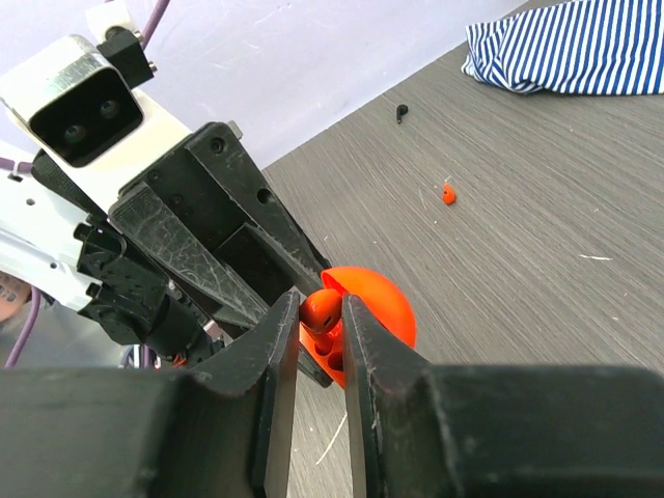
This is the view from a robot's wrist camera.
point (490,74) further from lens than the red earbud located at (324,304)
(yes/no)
yes
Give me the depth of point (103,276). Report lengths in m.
approximately 0.326 m
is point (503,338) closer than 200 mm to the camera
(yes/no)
no
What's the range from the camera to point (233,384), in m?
approximately 0.071 m
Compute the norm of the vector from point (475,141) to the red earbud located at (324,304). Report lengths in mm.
approximately 444 mm
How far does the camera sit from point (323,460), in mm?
approximately 358 mm
